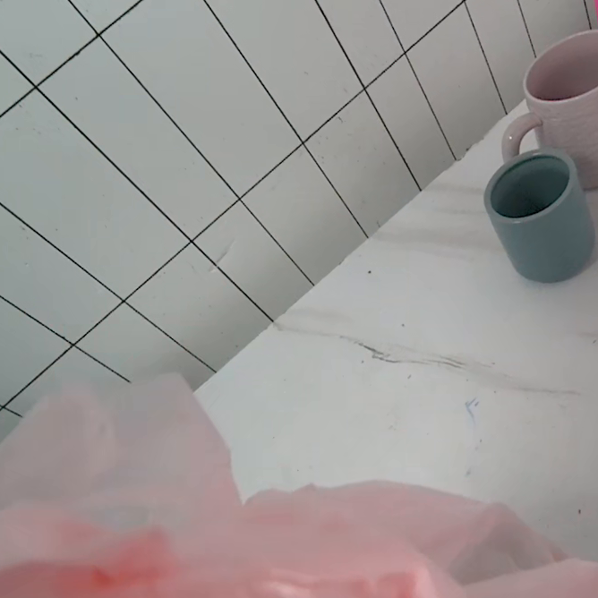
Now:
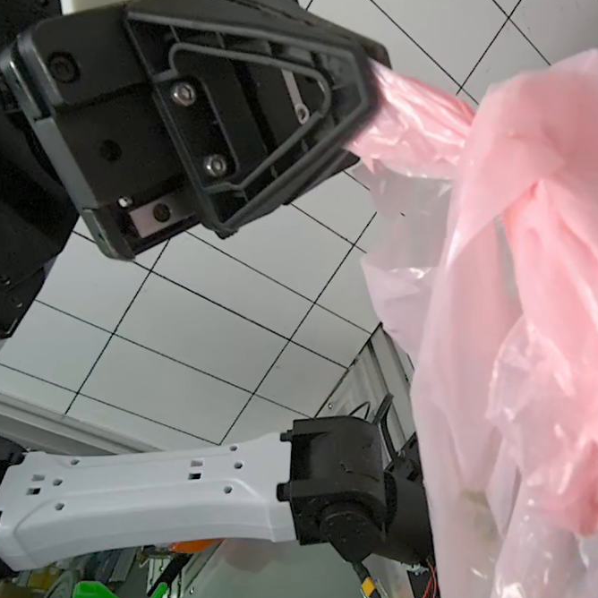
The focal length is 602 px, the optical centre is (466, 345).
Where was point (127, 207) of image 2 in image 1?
moved
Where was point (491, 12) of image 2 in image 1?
[285, 135]
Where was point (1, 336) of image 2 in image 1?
moved
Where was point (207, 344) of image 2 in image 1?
out of view
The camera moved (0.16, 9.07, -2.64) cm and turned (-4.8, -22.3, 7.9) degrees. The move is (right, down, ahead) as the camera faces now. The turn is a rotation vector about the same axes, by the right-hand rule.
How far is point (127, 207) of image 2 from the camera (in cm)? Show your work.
Match in image 1: it moved, so can't triangulate
Estimated depth ≈ 20.1 cm
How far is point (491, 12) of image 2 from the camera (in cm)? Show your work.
Match in image 1: (285, 135)
Lens distortion: small, but non-square pixels can throw off triangulation
Estimated depth ≈ 61.8 cm
